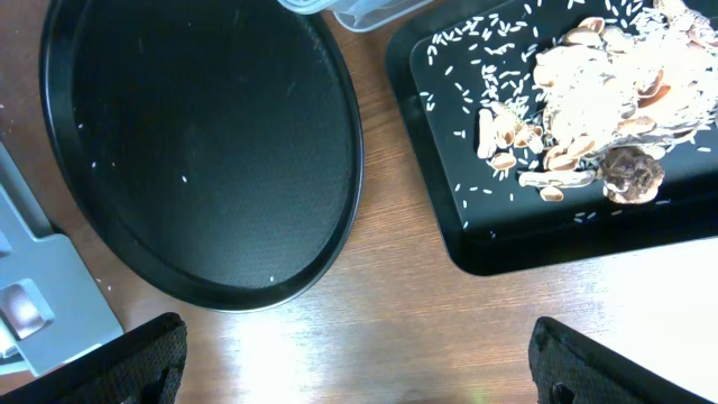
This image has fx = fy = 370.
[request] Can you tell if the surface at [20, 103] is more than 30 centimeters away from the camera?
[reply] yes
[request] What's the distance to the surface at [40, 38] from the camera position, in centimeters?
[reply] 35.9 centimeters
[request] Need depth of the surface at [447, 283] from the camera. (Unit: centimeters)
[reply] 32.5 centimeters
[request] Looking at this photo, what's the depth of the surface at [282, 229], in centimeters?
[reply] 36.1 centimeters
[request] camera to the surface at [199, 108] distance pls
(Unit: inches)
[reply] 13.7 inches
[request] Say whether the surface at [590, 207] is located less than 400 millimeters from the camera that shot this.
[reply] yes
